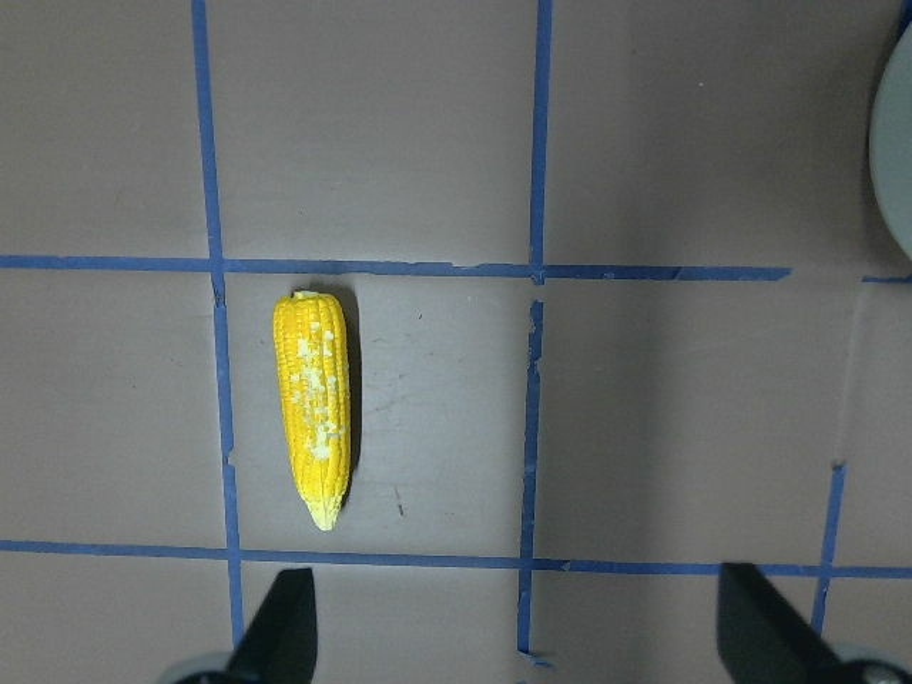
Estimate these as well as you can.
Prompt: Compute the depth of the corn at pixel (x=308, y=324) in camera coordinates. (Unit: inches) Roughly is fine.
Response: ~18in.

Prompt: Quick check: the corn at pixel (x=308, y=324) wider than 5in? Reply YES or NO.
Response: NO.

Prompt: The corn at pixel (x=308, y=324) — how long is it? (Unit: inches) Roughly is fine.
Response: ~7in.

